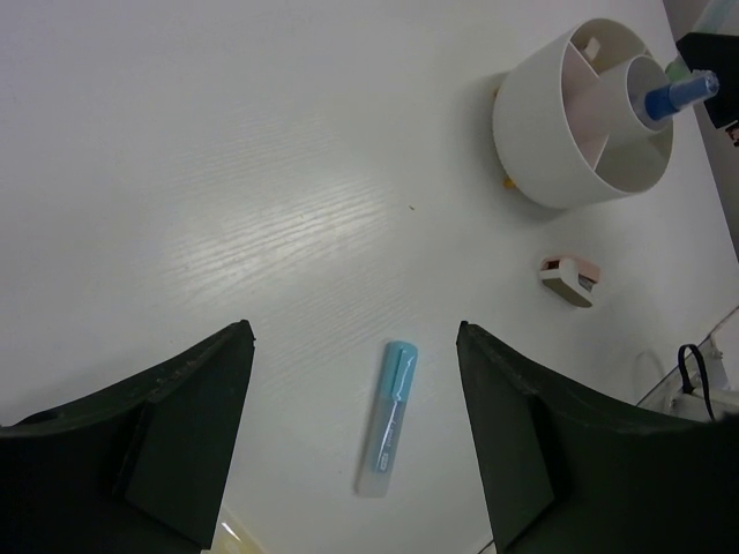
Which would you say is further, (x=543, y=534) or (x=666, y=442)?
(x=543, y=534)

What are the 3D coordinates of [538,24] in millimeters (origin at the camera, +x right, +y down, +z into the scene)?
(173, -266, 471)

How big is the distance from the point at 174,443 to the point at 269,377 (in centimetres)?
22.8

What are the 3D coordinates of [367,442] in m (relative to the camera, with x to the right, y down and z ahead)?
(-0.005, 0.127, 0.347)

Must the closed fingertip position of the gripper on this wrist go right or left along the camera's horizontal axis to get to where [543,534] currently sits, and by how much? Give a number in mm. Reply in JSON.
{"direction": "right", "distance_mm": 37}

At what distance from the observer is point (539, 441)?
0.08 metres

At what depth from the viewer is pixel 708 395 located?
49.8cm

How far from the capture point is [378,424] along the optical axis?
0.35 meters

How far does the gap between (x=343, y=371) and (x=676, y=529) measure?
0.30 metres

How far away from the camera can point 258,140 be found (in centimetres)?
32.4

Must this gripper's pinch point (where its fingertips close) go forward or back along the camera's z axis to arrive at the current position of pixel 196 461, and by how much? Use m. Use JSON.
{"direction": "back", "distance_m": 0.045}

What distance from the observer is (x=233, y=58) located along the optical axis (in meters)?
0.32

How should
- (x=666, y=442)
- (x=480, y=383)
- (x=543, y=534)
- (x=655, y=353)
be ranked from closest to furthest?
(x=666, y=442) → (x=543, y=534) → (x=480, y=383) → (x=655, y=353)

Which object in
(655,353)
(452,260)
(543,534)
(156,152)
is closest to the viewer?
(543,534)

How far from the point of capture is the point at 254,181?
321 millimetres

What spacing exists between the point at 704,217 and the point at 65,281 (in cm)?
71.2

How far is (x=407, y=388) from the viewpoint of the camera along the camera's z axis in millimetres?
353

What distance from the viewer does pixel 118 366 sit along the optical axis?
274 millimetres

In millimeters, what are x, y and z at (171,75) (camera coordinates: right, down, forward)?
(-135, -135, 300)

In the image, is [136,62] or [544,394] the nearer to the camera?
[544,394]

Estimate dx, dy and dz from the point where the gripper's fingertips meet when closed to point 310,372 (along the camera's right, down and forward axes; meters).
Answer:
(-0.040, 0.050, 0.181)

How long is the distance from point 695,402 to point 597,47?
1.281ft

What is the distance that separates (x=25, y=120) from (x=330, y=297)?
216 mm

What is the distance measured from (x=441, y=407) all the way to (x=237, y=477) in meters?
0.17

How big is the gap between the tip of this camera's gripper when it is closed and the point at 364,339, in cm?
20.5

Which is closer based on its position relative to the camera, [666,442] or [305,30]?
[666,442]

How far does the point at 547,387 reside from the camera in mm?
90
